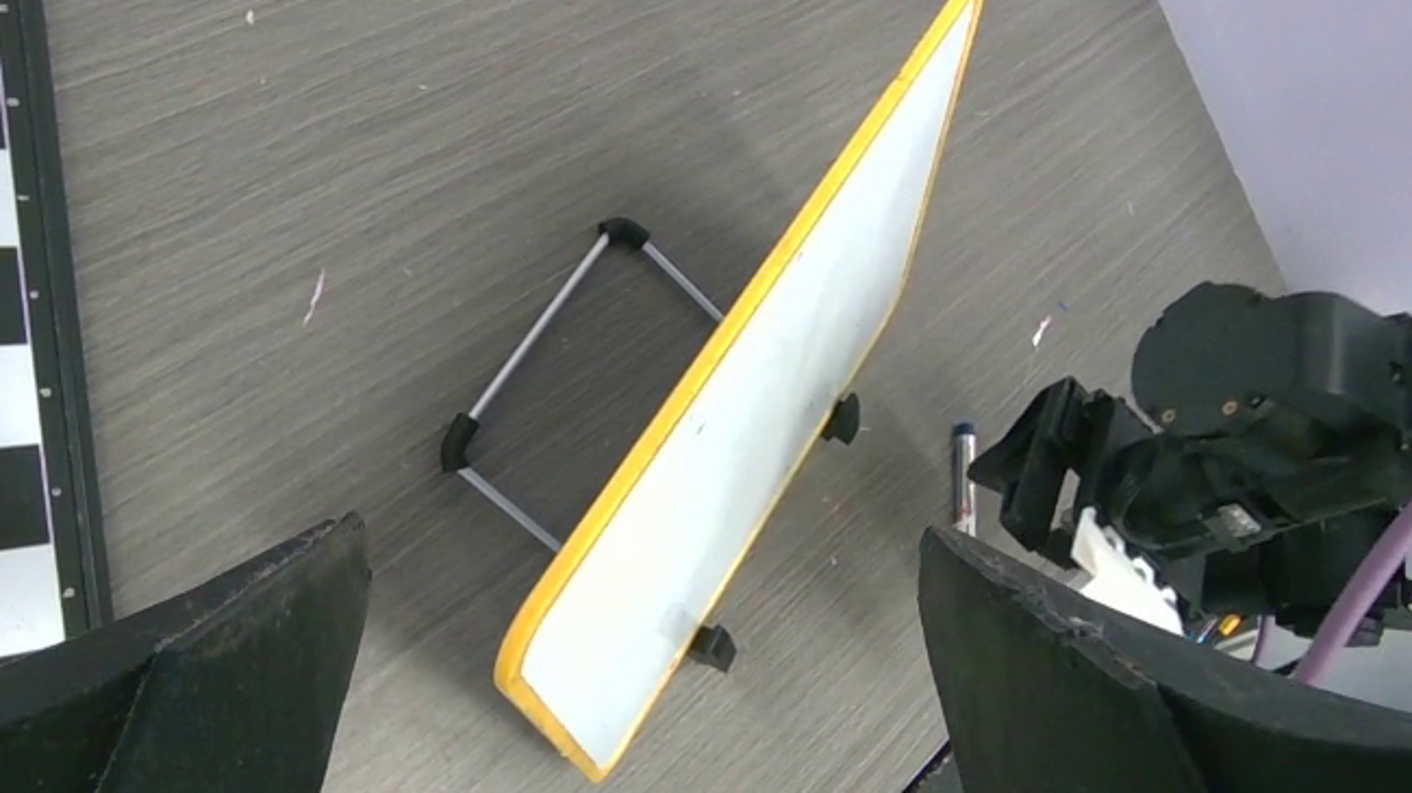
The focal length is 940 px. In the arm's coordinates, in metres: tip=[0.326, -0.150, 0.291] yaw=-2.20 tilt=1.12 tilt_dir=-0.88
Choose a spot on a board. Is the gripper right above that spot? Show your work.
Board: pixel (563, 678)
Spot straight below the gripper: (348, 574)
Error right in the picture: about 0.041 m
Error up in the picture: about -0.034 m
Picture right, in the arm's axes = (cos(yaw), sin(yaw)) = (cos(-2.20), sin(-2.20)) = (-0.589, -0.808)
Picture up, in the arm's axes = (-sin(yaw), cos(yaw)) = (0.808, -0.589)
Move = error right * picture right + error up * picture up = 0.041 * (-0.589, -0.808) + (-0.034) * (0.808, -0.589) = (-0.052, -0.013) m
Goal = tip + move = (0.326, -0.150) + (-0.052, -0.013) = (0.274, -0.163) m
Length of the move = sqrt((-0.052)^2 + (-0.013)^2) = 0.054 m
Lined up (within 0.02 m)? 0.054 >= 0.02, so no
